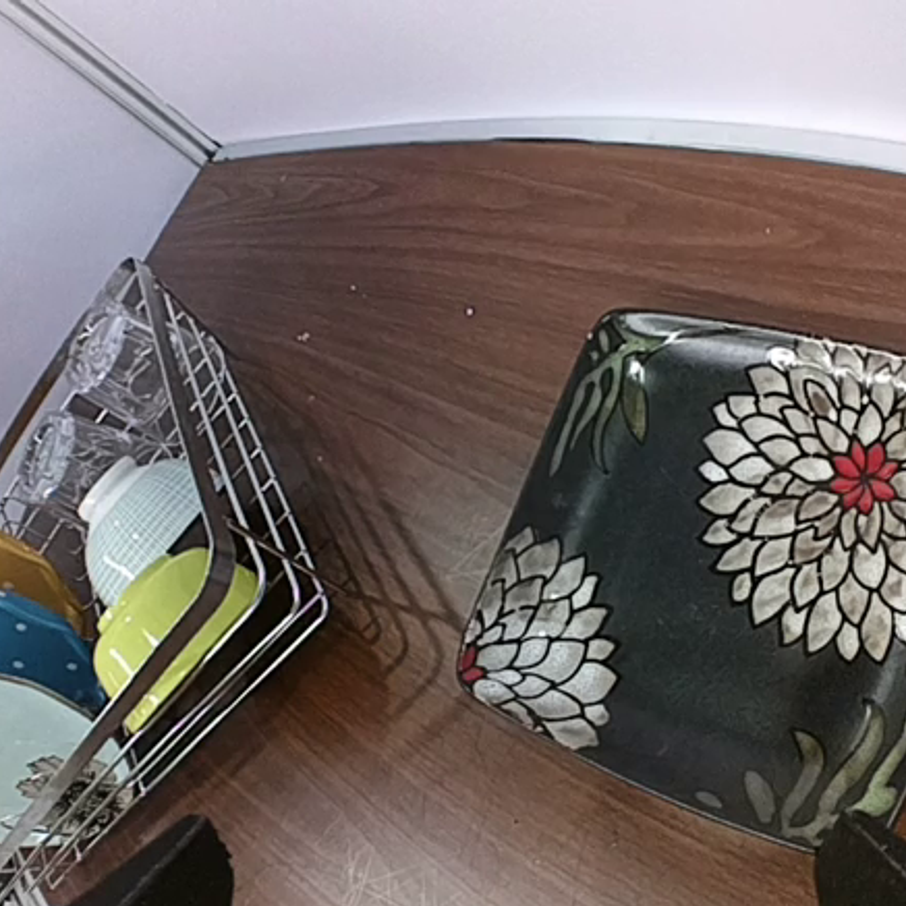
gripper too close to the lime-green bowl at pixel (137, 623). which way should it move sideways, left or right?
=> Right.
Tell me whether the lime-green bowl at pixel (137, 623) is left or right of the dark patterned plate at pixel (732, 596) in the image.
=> Left.
